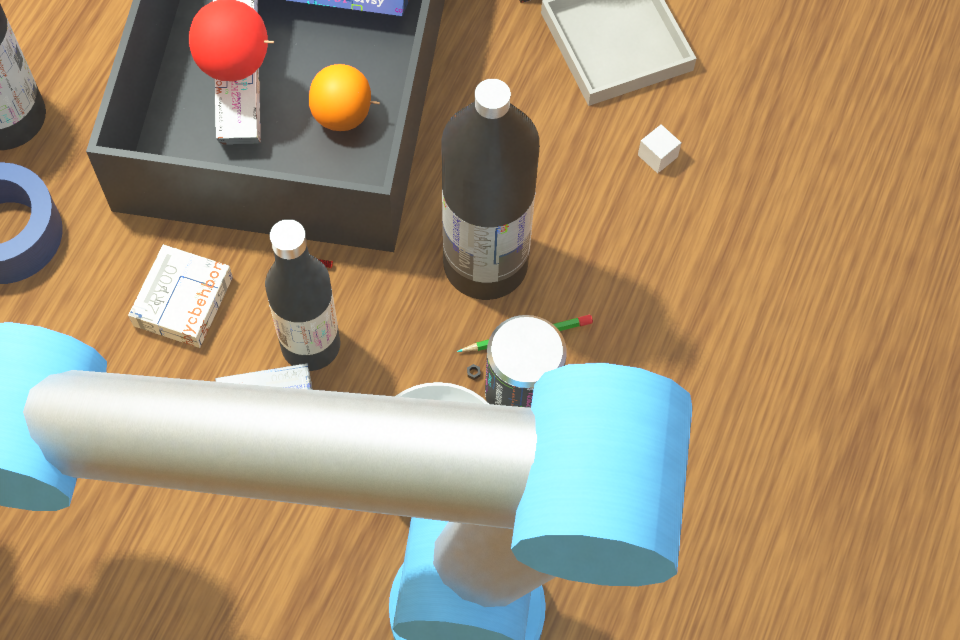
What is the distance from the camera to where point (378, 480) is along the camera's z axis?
1.03m

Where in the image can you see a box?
(181, 296)

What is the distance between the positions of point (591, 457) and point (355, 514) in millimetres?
529

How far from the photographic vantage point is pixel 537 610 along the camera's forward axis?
1.37 metres

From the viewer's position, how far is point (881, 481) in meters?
1.46

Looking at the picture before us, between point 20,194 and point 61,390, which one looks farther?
point 20,194

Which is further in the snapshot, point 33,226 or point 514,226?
point 33,226

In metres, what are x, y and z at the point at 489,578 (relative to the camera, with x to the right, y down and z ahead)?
(0.007, 0.195, 1.136)

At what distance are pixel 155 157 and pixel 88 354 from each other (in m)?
0.32

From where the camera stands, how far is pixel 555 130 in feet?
5.33

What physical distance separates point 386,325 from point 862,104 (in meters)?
0.58

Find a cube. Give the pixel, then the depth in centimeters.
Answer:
(659, 148), 158.2 centimeters

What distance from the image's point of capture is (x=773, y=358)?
1.51m

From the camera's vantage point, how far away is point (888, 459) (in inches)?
57.95

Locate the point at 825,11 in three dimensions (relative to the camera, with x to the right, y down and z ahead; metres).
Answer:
(0.389, -0.347, 1.697)

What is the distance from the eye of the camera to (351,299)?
1536mm

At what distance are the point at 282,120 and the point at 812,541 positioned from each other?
70.4 centimetres

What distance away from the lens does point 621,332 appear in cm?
152.5

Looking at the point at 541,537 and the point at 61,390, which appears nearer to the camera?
the point at 541,537
